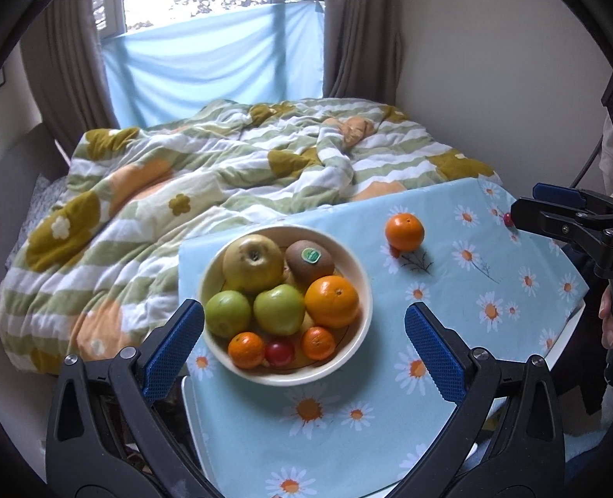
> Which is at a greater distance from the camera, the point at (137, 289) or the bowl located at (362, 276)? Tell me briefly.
The point at (137, 289) sits farther back.
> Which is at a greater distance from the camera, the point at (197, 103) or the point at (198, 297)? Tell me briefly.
The point at (197, 103) sits farther back.
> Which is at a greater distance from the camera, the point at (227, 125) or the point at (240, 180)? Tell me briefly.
The point at (227, 125) sits farther back.
